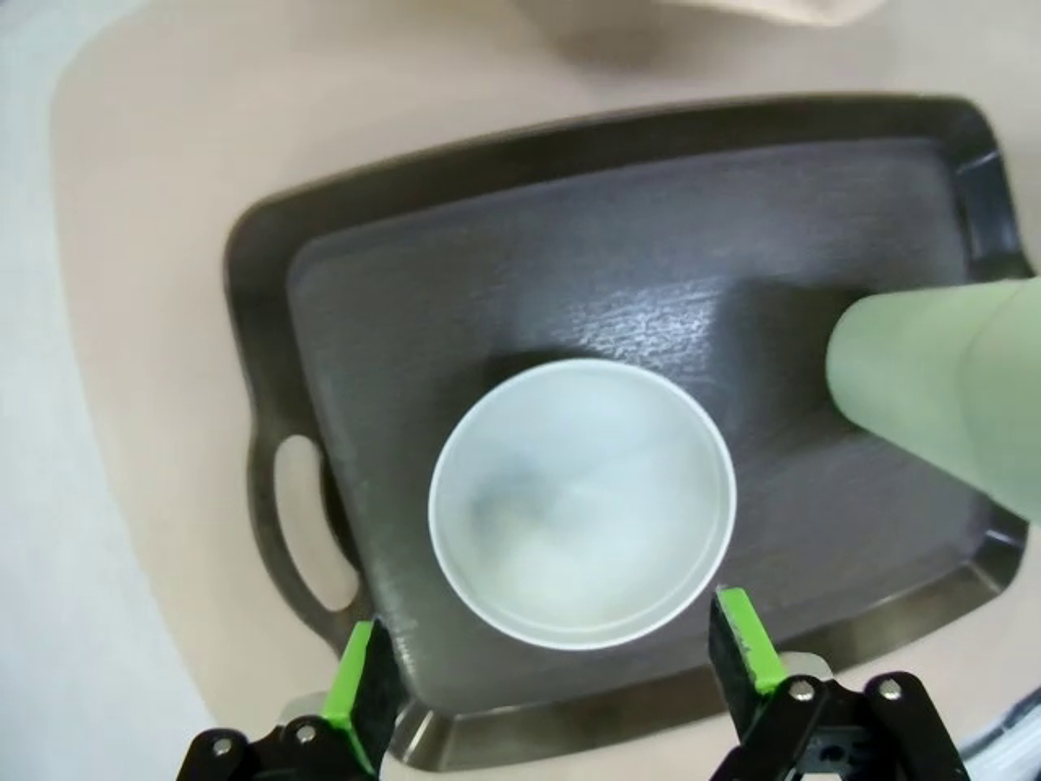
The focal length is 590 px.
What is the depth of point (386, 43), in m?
0.238
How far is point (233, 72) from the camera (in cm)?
23.3
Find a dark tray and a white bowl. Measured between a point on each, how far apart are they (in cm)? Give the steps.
Dark tray: pixel (695, 244), depth: about 25.8 cm
White bowl: pixel (583, 495), depth: about 25.5 cm
Difference in the image plane: about 12.6 cm
Depth difference = 25.8 - 25.5 = 0.3 cm
Straight-line distance = sqrt(difference in the image plane^2 + depth difference^2) = sqrt(12.6^2 + 0.3^2) = 12.6 cm
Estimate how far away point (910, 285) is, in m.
0.272
